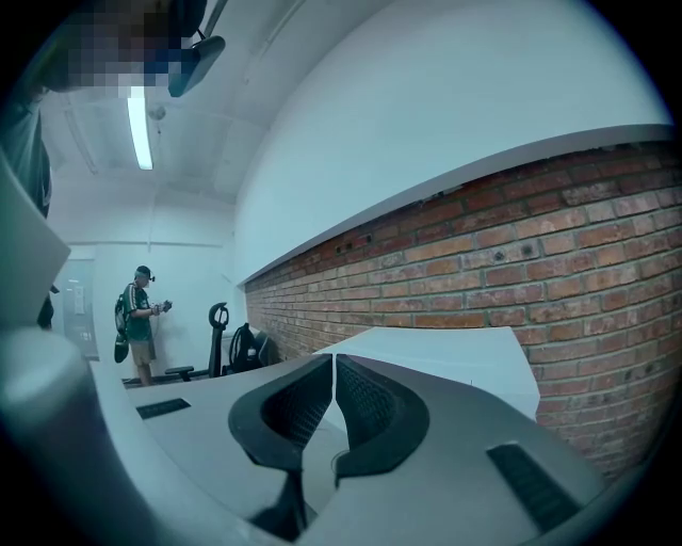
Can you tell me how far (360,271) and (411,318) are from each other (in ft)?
1.00

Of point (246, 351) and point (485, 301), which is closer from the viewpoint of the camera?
point (485, 301)

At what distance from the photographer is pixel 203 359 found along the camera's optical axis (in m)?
1.97

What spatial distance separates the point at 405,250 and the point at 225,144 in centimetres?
255.6

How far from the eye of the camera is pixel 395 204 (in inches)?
20.29

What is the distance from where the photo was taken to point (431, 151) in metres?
0.36

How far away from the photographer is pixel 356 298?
0.76m

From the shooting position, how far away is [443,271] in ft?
1.58

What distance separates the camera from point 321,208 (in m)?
0.73

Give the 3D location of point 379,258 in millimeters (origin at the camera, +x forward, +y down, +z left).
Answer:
(668, -62, -179)

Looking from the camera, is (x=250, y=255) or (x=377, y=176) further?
(x=250, y=255)

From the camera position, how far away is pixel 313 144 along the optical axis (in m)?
0.80

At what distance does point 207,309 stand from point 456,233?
3097 millimetres

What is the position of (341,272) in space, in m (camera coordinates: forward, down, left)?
(0.839, -0.004, -0.021)

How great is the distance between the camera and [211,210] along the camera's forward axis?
2372 millimetres

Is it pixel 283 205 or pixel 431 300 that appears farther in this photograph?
pixel 283 205

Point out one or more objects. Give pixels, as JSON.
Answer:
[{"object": "red brick wall", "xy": [554, 244]}]

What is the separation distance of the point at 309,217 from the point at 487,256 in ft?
2.49
